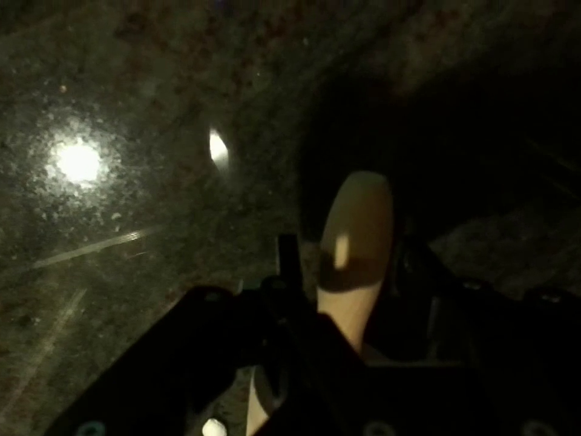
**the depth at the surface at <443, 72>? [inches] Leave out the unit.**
6.3

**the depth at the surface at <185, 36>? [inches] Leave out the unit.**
6.0

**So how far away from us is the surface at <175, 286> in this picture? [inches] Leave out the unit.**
7.7

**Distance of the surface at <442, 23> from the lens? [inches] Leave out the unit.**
6.0

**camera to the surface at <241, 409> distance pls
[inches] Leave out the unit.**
9.0

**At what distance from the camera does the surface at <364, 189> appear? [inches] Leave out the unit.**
5.8

